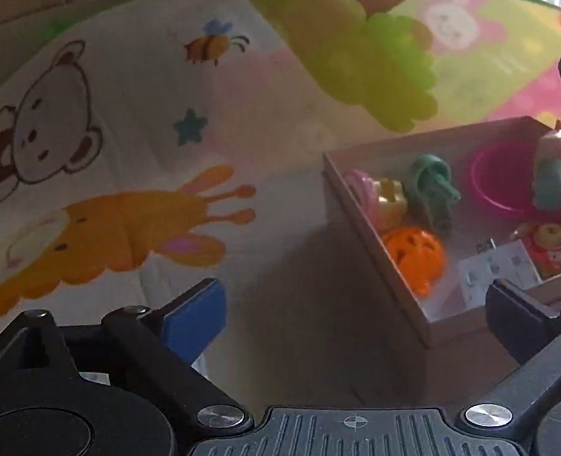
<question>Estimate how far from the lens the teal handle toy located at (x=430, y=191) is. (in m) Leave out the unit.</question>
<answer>0.330</answer>
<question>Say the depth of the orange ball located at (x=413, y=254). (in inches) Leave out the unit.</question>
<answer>11.5</answer>
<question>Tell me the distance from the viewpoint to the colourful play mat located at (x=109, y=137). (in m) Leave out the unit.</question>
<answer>0.567</answer>
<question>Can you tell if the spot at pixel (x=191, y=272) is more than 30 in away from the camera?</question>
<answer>no</answer>
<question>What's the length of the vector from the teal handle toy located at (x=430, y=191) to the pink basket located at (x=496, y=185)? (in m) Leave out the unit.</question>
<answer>0.064</answer>
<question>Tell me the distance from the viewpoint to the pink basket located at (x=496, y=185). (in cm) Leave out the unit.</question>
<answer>34.1</answer>
